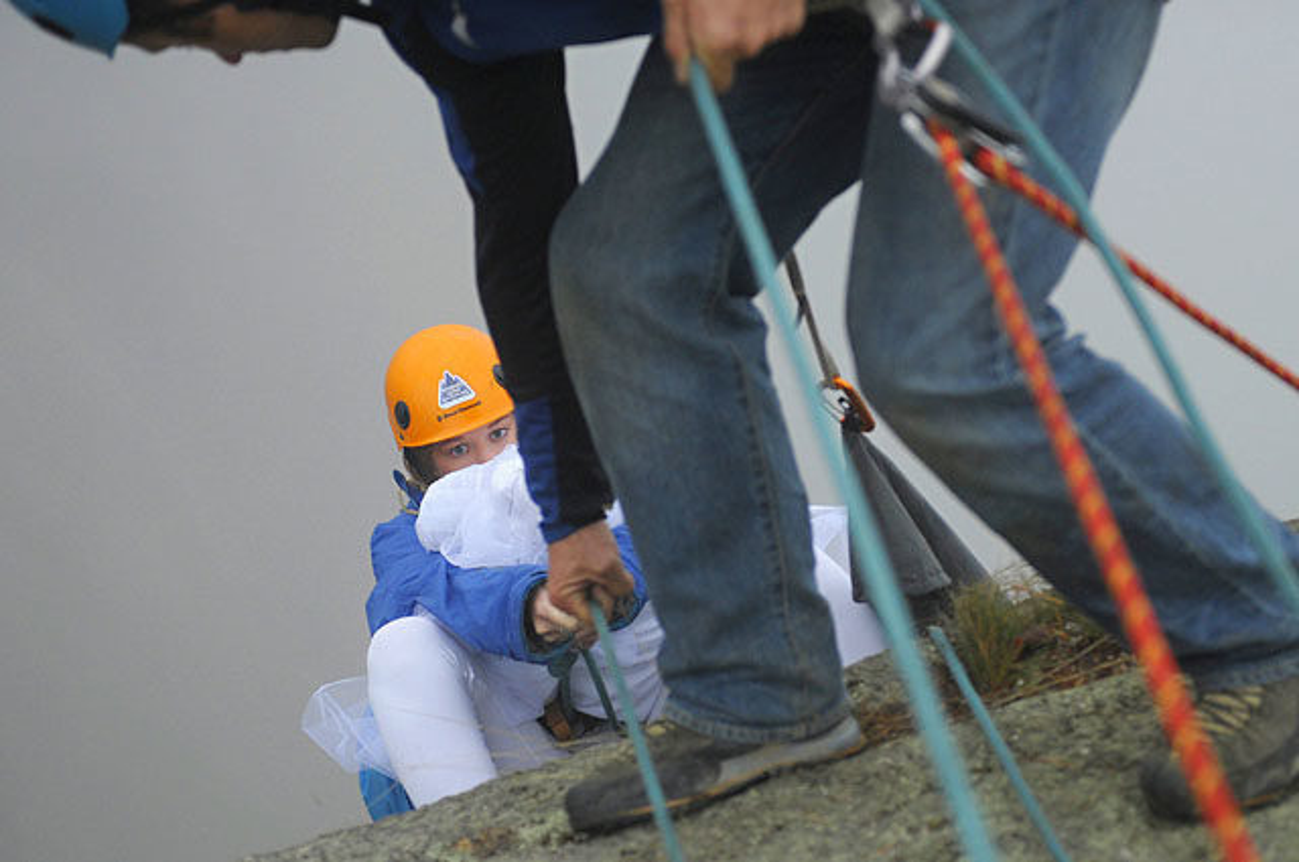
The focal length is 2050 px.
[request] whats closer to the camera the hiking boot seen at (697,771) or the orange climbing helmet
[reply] the hiking boot
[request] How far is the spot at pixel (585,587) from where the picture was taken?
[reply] approx. 2.02 m
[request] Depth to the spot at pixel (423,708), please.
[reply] approx. 2.74 m
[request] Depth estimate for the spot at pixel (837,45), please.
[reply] approx. 1.75 m
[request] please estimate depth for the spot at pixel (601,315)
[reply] approx. 1.80 m
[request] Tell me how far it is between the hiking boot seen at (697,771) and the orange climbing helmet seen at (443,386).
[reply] approx. 1.48 m
